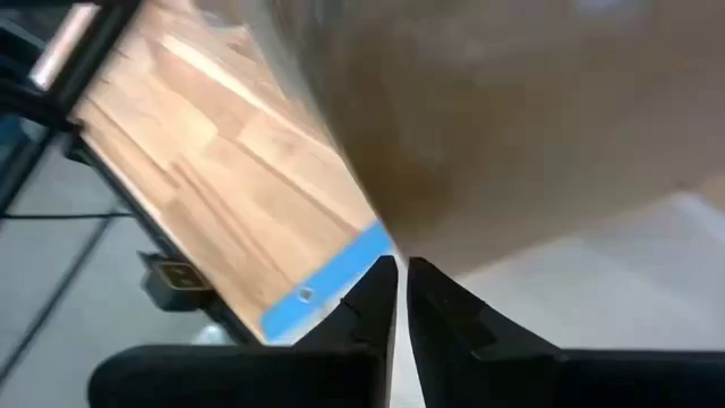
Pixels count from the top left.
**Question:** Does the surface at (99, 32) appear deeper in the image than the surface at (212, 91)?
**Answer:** yes

